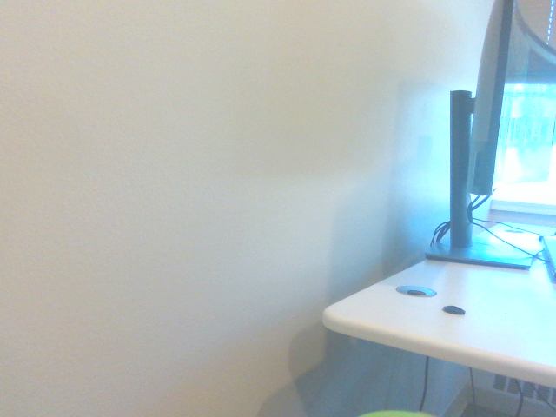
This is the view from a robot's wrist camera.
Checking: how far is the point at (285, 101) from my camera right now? About 0.773 meters.
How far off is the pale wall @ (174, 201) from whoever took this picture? About 0.602 meters.
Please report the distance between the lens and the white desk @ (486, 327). About 0.725 meters.
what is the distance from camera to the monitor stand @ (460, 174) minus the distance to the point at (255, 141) About 0.500 meters.
